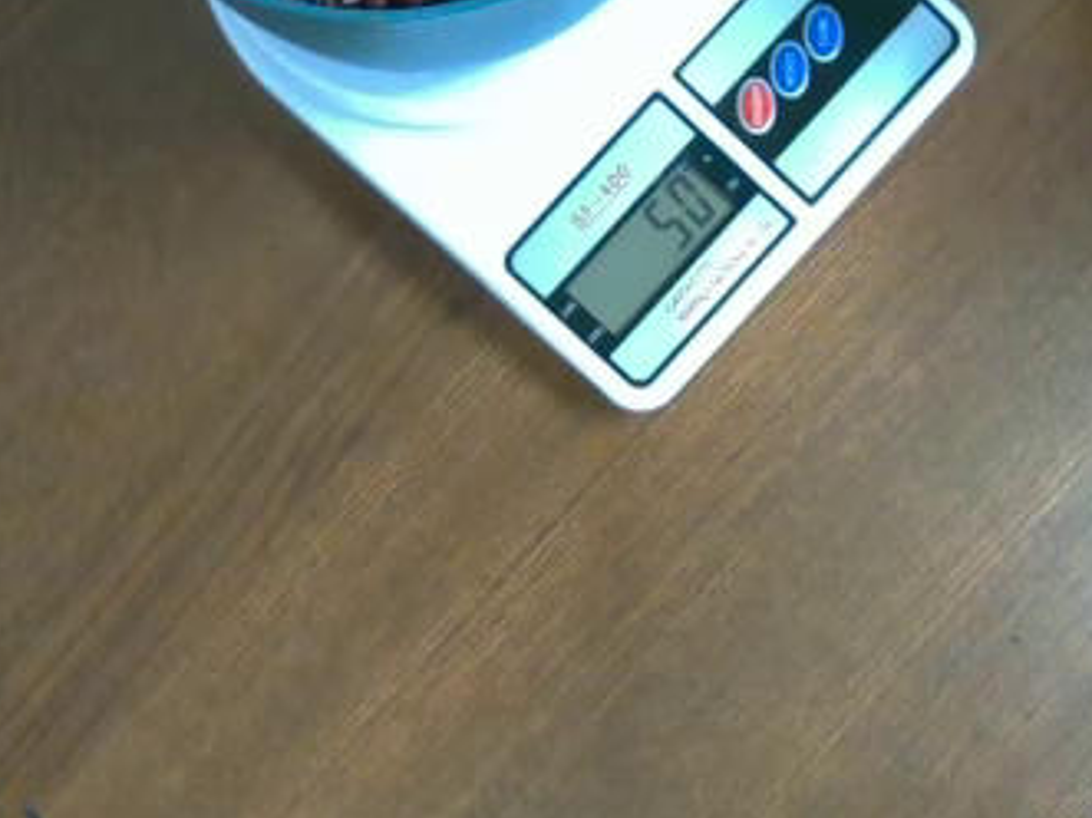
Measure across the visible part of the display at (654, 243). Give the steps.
Physical span ≈ 5.1 cm
Endpoints: (591, 311), (710, 183)
Span in pixels = √((710 - 591)² + (311 - 183)²) = 175 px
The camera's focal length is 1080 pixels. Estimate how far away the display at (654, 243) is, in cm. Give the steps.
Depth = focal length × physical span / span in pixels = 1080 × 5.1 / 175 = 31.5 cm
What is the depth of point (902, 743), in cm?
31.6
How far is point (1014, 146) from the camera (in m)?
0.33
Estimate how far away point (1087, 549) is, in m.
0.32
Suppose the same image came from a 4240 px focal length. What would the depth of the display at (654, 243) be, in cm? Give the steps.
Depth = focal length × physical span / span in pixels = 4240 × 5.1 / 175 = 123.6 cm
